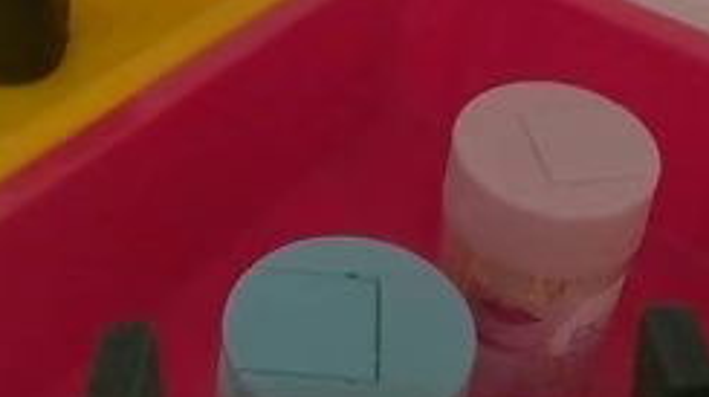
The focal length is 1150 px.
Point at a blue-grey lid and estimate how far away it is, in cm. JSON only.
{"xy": [348, 334], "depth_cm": 22.1}
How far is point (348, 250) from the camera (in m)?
0.238
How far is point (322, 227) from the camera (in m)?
0.360
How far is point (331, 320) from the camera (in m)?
0.223
